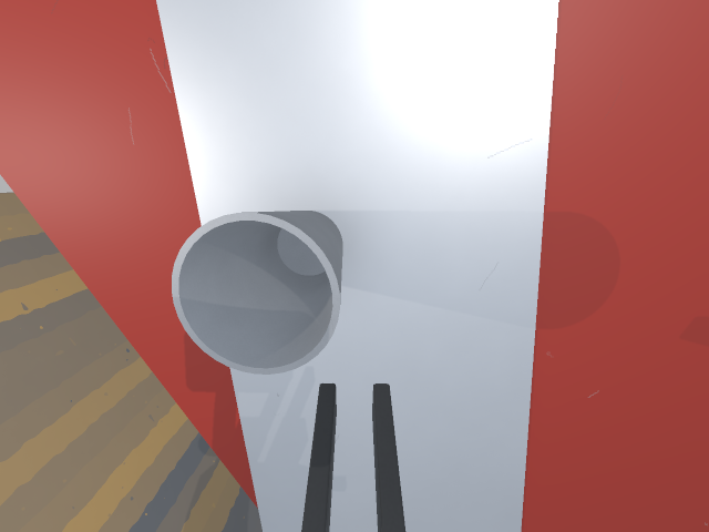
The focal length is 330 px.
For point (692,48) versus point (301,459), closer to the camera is point (692,48).
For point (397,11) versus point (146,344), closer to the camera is point (397,11).
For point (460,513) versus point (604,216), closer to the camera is point (604,216).
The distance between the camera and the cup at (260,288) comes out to 19.4 cm.
